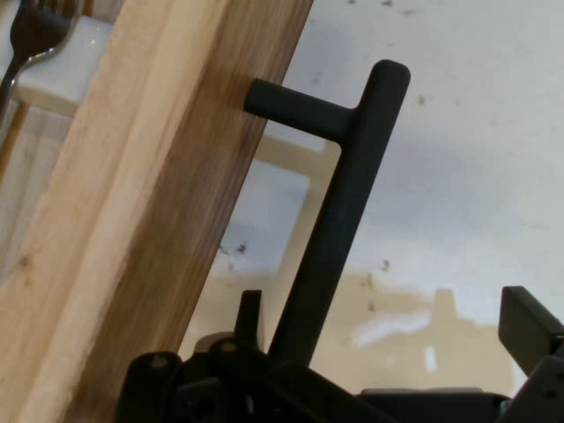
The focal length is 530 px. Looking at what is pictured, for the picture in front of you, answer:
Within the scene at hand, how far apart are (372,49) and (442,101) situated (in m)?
0.045

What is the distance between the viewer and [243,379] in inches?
4.50

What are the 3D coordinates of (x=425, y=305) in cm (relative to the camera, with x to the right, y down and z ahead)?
(6.6, 4.4, 24.8)

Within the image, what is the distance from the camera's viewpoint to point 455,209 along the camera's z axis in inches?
10.06

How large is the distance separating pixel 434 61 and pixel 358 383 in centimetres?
16.2

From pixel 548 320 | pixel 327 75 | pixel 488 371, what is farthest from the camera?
pixel 327 75

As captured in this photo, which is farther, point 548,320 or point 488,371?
point 488,371

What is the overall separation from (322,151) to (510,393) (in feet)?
0.459

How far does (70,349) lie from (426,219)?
0.594ft

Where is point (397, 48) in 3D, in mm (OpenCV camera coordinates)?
(59, -83, 273)

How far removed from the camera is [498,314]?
245 mm

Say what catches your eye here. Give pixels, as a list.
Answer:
- fork (31, 40)

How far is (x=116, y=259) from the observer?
12.0 centimetres

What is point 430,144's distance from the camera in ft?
0.861

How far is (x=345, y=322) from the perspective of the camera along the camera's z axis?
0.250m

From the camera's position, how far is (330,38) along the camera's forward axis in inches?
10.92

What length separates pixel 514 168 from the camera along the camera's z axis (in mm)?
257

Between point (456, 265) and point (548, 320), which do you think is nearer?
point (548, 320)
